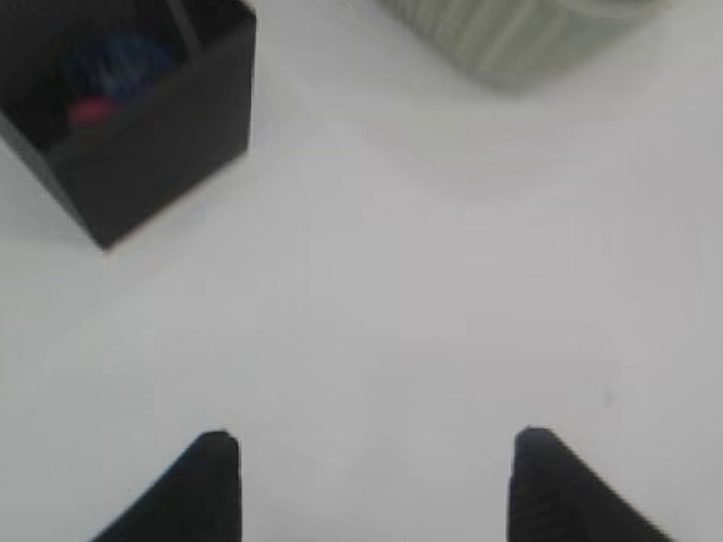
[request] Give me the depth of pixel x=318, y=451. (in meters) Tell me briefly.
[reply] The camera sees pixel x=318, y=451 at a depth of 0.302 meters.
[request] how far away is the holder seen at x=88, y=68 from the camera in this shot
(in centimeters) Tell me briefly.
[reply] The holder seen at x=88, y=68 has a depth from the camera of 28.2 centimeters.
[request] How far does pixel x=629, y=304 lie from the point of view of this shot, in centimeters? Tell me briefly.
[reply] Pixel x=629, y=304 has a depth from the camera of 33.9 centimeters.
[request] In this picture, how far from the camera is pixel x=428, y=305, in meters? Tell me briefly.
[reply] Pixel x=428, y=305 appears at a camera distance of 0.324 meters.
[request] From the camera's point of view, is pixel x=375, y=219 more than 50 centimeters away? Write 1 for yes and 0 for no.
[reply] 0
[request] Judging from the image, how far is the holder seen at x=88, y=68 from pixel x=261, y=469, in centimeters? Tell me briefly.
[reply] From the holder seen at x=88, y=68 to pixel x=261, y=469 it is 15.7 centimeters.
